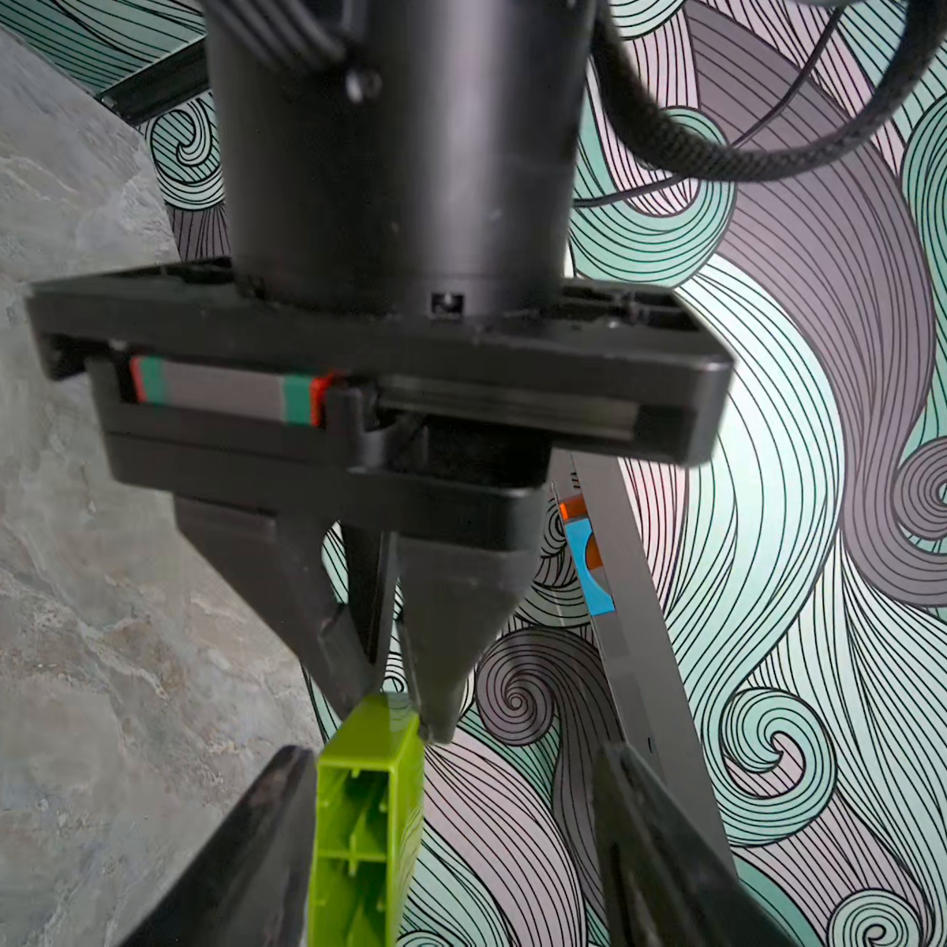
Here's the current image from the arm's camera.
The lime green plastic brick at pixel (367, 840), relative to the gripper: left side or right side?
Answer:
left
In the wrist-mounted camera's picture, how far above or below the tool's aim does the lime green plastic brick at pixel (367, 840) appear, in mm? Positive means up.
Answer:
-16
